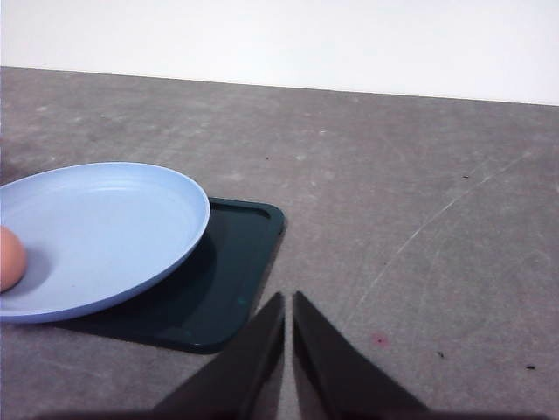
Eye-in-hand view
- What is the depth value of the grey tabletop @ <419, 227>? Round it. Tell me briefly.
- 36 centimetres from the camera.
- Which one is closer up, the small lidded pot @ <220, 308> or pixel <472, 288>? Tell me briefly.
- I can't spot any small lidded pot.
